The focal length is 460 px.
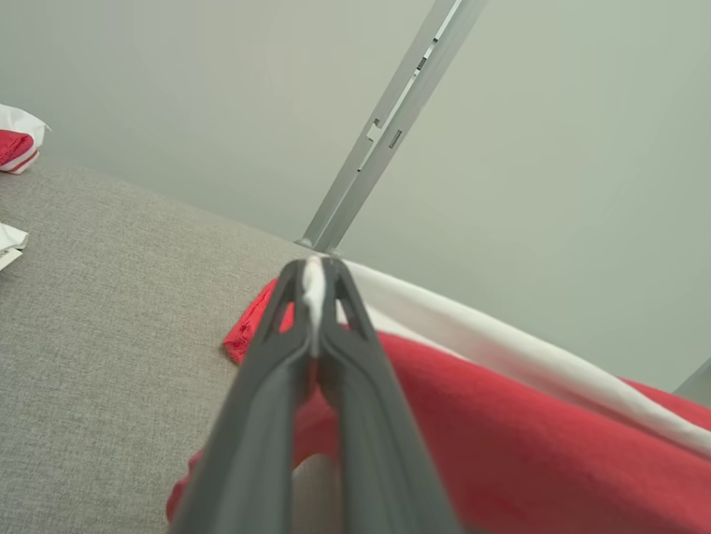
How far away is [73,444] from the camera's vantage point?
7.91 inches

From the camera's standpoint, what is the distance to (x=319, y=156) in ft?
2.626

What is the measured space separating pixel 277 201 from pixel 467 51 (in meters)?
0.410

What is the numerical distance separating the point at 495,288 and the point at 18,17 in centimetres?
100.9

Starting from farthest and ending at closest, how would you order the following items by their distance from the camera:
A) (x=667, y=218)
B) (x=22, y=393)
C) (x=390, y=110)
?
(x=667, y=218)
(x=390, y=110)
(x=22, y=393)

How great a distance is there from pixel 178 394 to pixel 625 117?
970mm

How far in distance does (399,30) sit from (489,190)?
1.183 ft

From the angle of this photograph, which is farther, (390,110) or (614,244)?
(614,244)

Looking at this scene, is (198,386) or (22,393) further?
(198,386)

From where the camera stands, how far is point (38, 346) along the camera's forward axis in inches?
8.91

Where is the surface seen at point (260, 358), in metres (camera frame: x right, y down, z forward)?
(-0.016, 0.015, 0.075)

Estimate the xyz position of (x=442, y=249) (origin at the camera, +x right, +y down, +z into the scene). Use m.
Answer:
(0.177, -0.038, 0.979)

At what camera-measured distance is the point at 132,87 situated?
25.62 inches

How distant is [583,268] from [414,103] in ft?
1.915

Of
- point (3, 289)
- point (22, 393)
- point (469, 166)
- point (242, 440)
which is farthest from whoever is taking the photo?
point (469, 166)

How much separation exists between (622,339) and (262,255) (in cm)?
114.1

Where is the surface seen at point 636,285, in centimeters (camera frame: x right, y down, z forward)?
(66.6, 4.3, 116.7)

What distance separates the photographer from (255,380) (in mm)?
70

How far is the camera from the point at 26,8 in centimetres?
55.5

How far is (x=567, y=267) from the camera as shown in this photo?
1.084 metres

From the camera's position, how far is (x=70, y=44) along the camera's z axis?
59.5 centimetres

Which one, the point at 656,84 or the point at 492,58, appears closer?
the point at 492,58

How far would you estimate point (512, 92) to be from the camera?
2.731 ft
